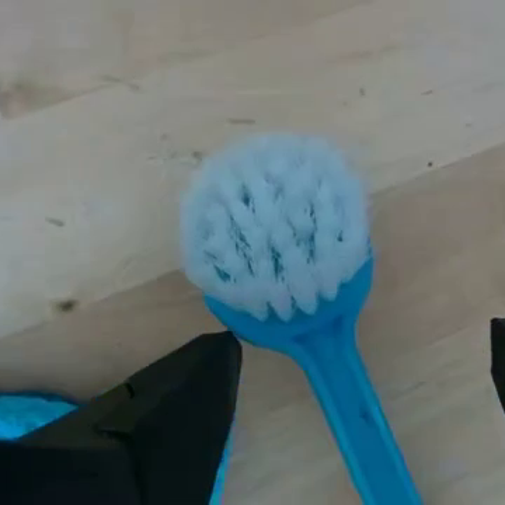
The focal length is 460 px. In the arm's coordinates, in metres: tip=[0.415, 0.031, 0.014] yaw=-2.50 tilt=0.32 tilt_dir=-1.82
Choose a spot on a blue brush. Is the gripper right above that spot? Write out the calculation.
Blue brush: pixel (312, 316)
Spot straight below the gripper: (359, 336)
Gap right in the image ≈ -0.014 m
Gap up in the image ≈ 0.009 m
Image right, in the arm's axes = (cos(yaw), sin(yaw)) = (cos(-2.50), sin(-2.50)) = (-0.801, -0.598)
Image up, in the arm's axes = (-sin(yaw), cos(yaw)) = (0.598, -0.801)
Move = gap right × image right + gap up × image up = -0.014 × (-0.801, -0.598) + 0.009 × (0.598, -0.801) = (0.017, 0.001) m
New position = tip + move = (0.415, 0.031) + (0.017, 0.001) = (0.432, 0.032) m
Distance to move = √(0.017² + 0.001²) = 0.017 m
Lined up (within 0.02 m)? 0.017 < 0.02, so yes
